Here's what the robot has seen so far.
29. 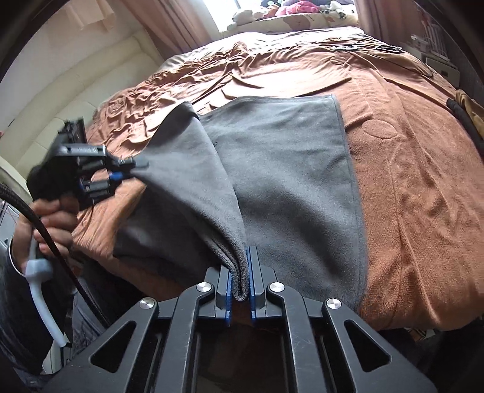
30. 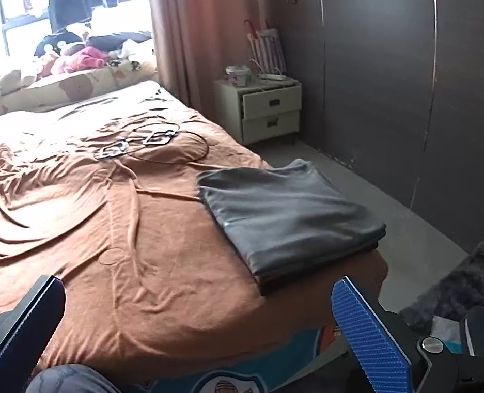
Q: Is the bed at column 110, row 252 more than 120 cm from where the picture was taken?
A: no
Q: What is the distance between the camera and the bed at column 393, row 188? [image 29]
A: 18.4 cm
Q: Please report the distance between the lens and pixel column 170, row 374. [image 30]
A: 43.5 cm
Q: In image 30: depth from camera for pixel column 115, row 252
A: 57.0 cm
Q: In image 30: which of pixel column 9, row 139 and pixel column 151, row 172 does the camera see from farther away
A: pixel column 9, row 139
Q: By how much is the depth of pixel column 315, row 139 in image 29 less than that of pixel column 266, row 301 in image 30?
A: 25.0 cm
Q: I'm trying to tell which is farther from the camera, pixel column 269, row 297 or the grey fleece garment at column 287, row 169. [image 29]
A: the grey fleece garment at column 287, row 169
